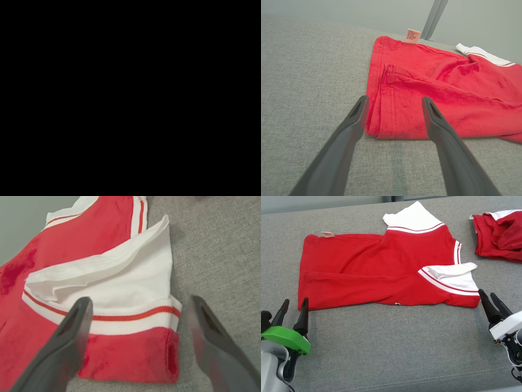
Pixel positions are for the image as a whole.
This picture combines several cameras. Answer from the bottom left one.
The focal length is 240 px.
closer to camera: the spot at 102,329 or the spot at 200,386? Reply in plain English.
The spot at 200,386 is closer.
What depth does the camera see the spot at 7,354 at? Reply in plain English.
21.1 centimeters or so.
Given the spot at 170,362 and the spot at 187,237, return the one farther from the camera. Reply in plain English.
The farther one is the spot at 187,237.
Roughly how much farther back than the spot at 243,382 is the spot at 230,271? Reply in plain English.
The gap is 6.8 centimeters.
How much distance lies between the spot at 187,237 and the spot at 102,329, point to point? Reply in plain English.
My estimate is 8.7 centimeters.
